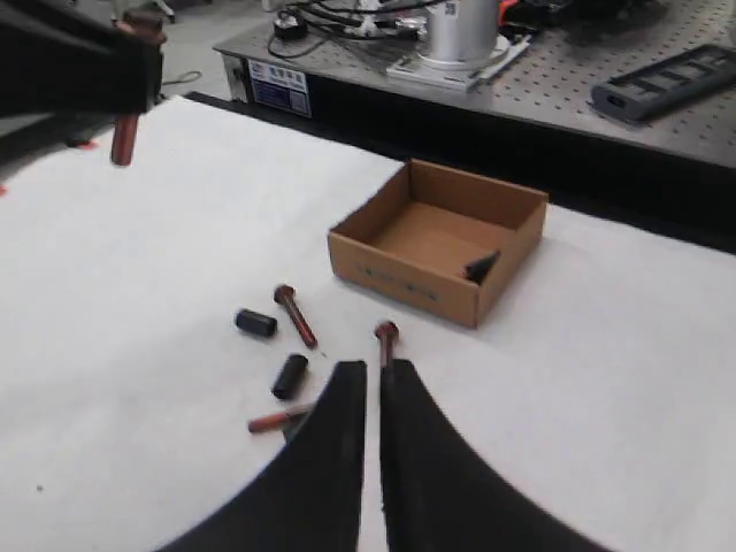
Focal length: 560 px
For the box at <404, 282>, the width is 15.5 centimeters.
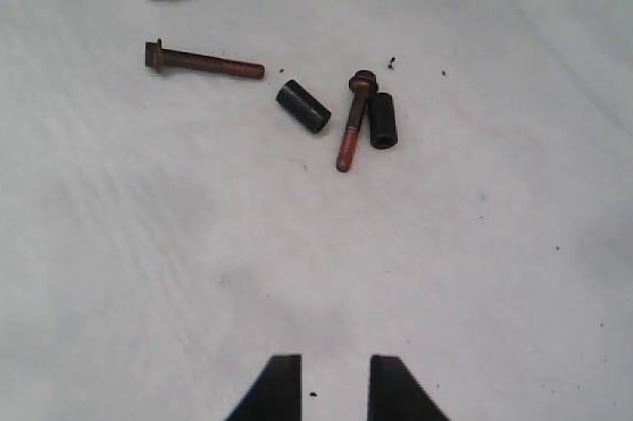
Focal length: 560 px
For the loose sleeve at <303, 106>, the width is 1.8 centimeters.
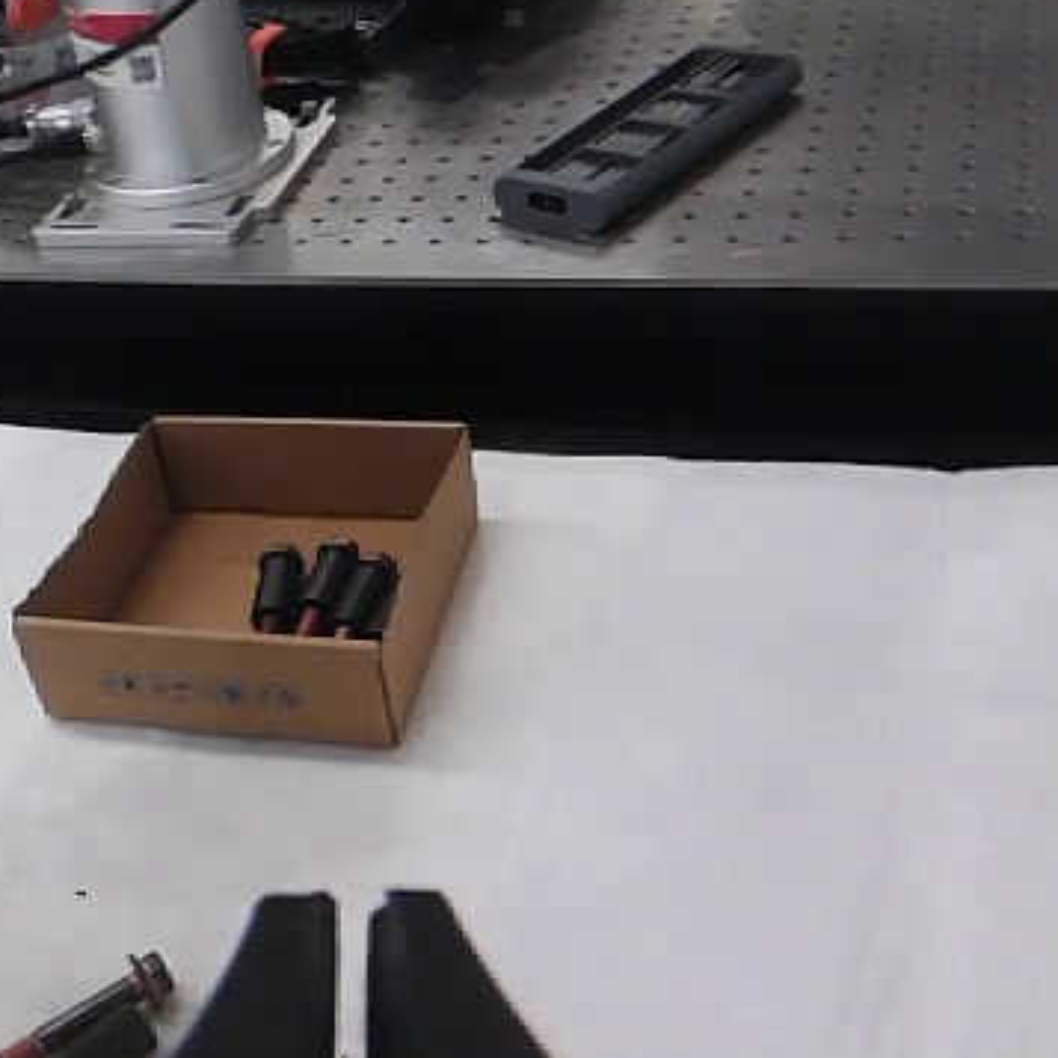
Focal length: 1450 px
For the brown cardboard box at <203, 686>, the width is 16.0 centimeters.
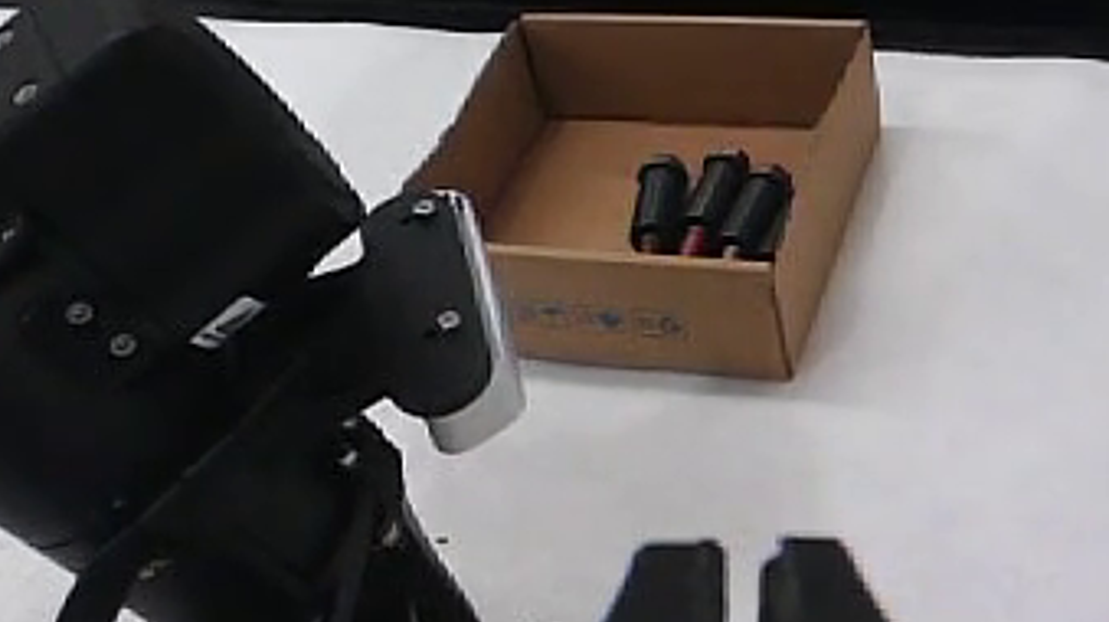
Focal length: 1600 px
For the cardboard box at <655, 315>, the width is 15.2 centimeters.
